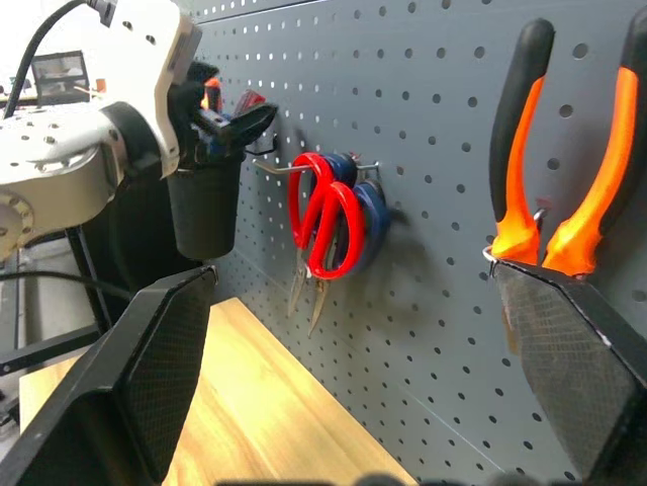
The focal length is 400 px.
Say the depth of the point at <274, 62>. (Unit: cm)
35.3 cm
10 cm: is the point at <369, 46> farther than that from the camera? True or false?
True
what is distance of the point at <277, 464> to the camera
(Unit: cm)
37.4 cm
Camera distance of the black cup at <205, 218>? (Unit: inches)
15.3 in
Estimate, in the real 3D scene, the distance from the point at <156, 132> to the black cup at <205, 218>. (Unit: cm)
13.9 cm
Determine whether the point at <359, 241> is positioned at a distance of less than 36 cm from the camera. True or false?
True
